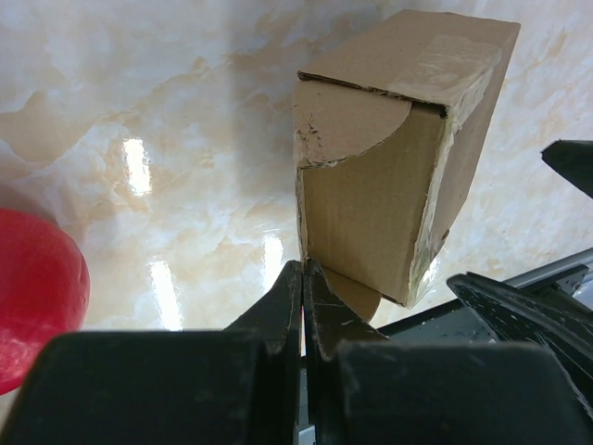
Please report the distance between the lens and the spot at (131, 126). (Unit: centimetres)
17.7 centimetres
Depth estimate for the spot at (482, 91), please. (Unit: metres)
0.142 metres
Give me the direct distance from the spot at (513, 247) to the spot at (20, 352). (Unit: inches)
18.3 inches
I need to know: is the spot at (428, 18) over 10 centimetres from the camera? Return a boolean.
true
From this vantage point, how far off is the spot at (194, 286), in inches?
9.8 inches
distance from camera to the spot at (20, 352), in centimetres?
14.0 centimetres
